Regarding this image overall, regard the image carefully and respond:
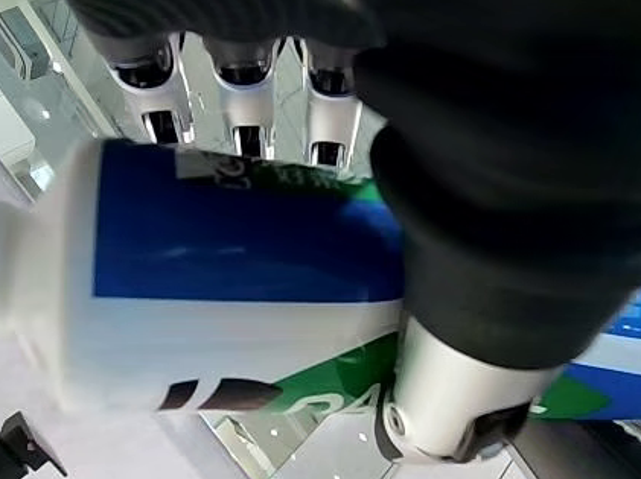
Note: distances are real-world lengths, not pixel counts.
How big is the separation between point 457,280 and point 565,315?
15 millimetres

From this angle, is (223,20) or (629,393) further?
(629,393)

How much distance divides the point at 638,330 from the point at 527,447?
0.043 metres

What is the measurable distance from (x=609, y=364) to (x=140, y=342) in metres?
0.098

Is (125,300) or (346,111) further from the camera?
(346,111)

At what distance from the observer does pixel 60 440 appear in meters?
0.420

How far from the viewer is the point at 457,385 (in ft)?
0.251

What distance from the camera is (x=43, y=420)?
0.415 metres

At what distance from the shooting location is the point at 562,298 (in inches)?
2.37

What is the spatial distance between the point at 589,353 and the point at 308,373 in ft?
0.214

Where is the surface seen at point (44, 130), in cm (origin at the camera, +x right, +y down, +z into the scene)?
(-24.8, -9.7, 44.1)

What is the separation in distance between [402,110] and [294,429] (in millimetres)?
543

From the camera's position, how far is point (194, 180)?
0.080 metres

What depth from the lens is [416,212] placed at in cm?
6.2

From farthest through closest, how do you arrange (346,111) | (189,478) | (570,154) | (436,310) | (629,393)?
(189,478) > (346,111) > (629,393) > (436,310) > (570,154)

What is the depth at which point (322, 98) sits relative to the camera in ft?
0.484

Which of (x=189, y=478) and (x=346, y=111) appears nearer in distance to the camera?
(x=346, y=111)

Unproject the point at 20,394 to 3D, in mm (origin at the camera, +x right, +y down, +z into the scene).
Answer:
(-265, 138, 408)

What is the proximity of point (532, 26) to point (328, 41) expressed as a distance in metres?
0.030

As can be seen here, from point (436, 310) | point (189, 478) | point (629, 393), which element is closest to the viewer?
point (436, 310)

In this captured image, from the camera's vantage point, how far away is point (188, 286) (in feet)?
0.244

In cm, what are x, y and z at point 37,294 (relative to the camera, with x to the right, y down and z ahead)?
(-4.3, 0.9, 7.2)

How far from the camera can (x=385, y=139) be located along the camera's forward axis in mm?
65
